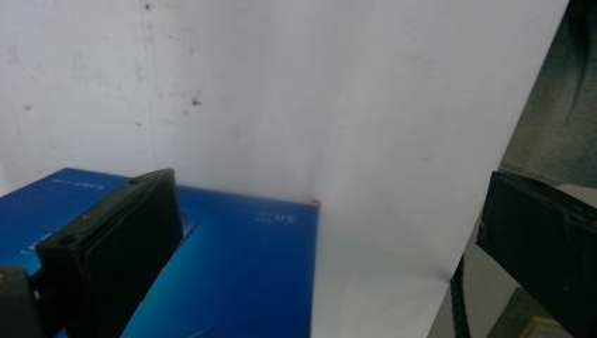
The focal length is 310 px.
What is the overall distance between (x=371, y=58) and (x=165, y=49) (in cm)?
15.9

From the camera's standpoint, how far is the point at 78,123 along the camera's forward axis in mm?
270

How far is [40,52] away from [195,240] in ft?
0.666

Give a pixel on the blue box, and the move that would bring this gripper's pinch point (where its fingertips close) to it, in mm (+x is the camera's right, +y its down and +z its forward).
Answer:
(240, 268), offset (-48, 57, 86)

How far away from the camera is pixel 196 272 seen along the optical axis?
19.1 centimetres

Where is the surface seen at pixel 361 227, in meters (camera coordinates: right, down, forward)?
(0.058, 0.054, 0.287)

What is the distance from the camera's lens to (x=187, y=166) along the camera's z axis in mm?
278

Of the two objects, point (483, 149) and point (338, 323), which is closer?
point (483, 149)

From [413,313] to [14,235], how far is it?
351mm

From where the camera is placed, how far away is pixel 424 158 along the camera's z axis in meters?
0.256

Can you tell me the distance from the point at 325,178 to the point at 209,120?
112 millimetres

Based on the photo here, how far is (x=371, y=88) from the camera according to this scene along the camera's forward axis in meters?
0.237

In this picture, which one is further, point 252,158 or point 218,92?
point 252,158

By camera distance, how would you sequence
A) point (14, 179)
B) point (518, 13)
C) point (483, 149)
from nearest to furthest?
point (518, 13)
point (483, 149)
point (14, 179)

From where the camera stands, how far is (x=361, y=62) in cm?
23.0

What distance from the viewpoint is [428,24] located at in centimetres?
21.6

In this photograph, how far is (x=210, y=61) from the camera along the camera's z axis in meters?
0.239

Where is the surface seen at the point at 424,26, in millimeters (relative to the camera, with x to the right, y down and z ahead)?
(90, -103, 217)
